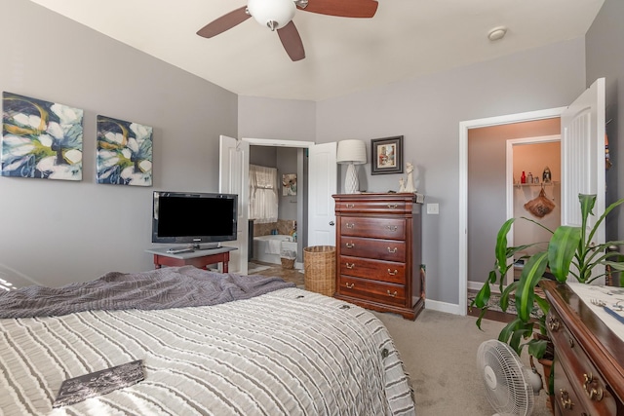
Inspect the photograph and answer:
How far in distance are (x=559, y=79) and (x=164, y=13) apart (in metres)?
3.57

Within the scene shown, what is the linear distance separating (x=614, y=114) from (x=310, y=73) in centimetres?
268

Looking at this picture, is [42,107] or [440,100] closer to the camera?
[42,107]

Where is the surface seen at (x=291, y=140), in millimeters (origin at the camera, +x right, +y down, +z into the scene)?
(-301, -967, 3980)

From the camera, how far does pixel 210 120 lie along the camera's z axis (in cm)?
353

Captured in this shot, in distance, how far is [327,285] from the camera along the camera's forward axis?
10.8 feet

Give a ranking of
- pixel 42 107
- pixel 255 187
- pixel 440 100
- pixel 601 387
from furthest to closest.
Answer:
pixel 255 187, pixel 440 100, pixel 42 107, pixel 601 387

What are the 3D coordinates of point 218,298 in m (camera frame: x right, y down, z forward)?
(-0.45, 0.44, 1.33)

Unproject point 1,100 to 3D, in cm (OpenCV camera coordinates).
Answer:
(-230, -79, 205)

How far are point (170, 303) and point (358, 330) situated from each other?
863mm

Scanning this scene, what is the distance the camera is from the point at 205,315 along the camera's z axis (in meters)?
1.16

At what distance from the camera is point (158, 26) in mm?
2447

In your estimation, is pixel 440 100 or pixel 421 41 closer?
pixel 421 41

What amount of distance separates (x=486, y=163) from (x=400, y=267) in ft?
7.62

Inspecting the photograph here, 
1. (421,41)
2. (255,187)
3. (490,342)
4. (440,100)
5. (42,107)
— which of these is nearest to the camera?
(490,342)

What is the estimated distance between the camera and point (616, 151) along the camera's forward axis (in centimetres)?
194

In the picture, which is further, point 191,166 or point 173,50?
point 191,166

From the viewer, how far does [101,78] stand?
2.55 meters

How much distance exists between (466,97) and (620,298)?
2.60 m

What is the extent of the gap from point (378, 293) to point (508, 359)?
1.56 metres

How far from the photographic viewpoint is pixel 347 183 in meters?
3.50

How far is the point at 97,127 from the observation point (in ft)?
8.29

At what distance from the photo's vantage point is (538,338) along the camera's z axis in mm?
1560
